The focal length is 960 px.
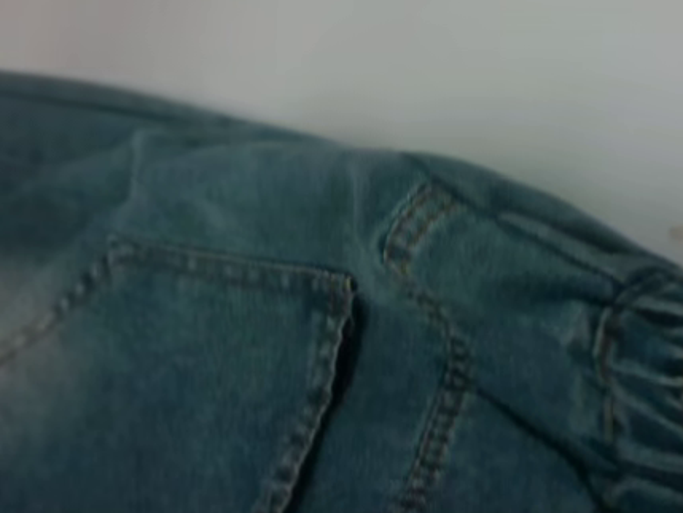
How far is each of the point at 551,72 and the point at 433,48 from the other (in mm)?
47

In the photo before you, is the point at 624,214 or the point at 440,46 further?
the point at 440,46

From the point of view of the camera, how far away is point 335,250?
0.273 m

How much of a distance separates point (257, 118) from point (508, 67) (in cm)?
10.0

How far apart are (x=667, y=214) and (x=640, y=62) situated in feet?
0.172

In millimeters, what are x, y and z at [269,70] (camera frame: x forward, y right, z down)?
(370, -27, -71)

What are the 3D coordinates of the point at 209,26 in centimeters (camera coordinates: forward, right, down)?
(39.7, -5.3, -9.3)

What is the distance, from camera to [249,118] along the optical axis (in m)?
0.366

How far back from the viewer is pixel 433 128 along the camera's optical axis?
1.053ft

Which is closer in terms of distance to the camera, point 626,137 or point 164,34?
point 626,137

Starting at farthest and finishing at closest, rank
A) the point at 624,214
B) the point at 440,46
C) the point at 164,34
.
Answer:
the point at 164,34 > the point at 440,46 > the point at 624,214

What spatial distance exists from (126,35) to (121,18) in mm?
11

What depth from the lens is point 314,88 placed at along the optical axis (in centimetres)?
35.5

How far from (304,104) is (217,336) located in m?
0.109

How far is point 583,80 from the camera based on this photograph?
0.298 m

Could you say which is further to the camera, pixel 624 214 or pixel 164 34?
pixel 164 34

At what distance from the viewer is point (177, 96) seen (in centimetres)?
39.1

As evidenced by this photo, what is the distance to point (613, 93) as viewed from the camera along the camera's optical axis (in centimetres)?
29.1

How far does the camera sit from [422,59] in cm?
33.4

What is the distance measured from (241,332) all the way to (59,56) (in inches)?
8.50

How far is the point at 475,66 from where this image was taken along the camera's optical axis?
322mm

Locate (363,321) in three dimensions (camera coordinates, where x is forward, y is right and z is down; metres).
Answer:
(0.268, 0.006, 0.018)

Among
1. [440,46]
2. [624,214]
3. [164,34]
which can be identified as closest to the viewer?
[624,214]
